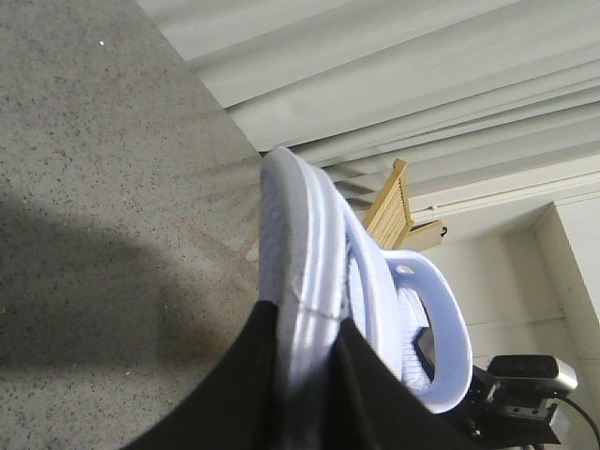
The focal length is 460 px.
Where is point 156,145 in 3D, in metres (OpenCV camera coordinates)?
(-0.156, -0.065, 0.499)

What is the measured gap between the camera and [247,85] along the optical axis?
71.2 cm

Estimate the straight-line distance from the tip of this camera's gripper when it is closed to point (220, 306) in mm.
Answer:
473

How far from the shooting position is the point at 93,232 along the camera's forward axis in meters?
0.364

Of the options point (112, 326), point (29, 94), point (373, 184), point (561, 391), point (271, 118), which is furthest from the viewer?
point (373, 184)

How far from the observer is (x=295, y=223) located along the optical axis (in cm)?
11.1

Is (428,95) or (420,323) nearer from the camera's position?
(420,323)

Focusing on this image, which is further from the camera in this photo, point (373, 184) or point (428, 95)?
point (373, 184)

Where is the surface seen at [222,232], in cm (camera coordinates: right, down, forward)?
(-10.7, 3.5, 63.1)

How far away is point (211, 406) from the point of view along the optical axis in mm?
70

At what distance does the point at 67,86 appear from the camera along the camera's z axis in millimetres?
375

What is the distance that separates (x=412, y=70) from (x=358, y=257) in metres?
0.670

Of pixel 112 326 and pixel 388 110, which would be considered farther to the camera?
pixel 388 110

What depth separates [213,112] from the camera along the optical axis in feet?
2.288

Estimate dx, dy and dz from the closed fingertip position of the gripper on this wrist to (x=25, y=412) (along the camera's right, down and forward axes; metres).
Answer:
(-0.157, 0.086, 0.151)

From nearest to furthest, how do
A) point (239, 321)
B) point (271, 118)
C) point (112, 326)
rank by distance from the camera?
point (112, 326) → point (239, 321) → point (271, 118)

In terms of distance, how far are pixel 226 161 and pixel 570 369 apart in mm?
505

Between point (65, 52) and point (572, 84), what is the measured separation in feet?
2.822

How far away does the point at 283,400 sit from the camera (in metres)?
0.089

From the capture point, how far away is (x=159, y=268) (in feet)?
1.475

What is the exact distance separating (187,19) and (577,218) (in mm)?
1334

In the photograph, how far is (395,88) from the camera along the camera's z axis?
793 mm

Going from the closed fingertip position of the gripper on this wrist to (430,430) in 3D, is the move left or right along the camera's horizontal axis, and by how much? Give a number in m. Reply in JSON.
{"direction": "right", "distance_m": 0.019}

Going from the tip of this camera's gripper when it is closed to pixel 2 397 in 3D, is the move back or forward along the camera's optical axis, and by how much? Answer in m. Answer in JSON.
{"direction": "forward", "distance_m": 0.139}

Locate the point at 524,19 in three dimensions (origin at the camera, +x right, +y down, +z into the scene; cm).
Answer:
(32.6, -27.3, 68.0)

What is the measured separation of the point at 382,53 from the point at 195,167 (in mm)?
338
